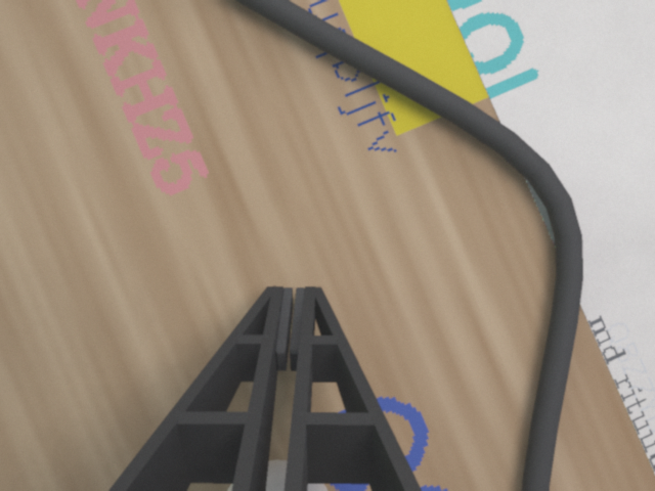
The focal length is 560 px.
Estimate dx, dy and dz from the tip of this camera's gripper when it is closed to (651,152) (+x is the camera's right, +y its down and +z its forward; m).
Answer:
(0.095, -0.038, 0.006)

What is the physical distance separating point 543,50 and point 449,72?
2.6 cm

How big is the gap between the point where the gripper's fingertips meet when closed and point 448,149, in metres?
0.056

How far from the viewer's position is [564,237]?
0.141 meters

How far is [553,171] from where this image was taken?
0.466ft

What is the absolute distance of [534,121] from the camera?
148mm

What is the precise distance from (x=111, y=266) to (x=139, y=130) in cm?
3.6

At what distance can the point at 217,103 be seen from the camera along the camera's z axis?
0.147m

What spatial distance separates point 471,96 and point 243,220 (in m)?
0.068

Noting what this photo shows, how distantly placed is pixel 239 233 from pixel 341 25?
6.1cm

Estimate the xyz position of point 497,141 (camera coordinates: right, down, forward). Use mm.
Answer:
(43, -26, 141)

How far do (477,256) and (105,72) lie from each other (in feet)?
0.353

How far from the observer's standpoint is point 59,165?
14.7 cm

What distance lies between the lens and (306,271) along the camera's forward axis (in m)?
0.147

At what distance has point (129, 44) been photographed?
14.7 cm

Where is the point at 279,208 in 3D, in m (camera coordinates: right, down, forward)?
(-0.012, -0.010, 0.147)

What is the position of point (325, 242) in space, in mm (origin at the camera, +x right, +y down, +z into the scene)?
(0, -1, 147)

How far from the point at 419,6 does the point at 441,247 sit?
64 mm

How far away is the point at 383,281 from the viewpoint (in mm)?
147

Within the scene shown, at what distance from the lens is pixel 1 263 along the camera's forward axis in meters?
0.146
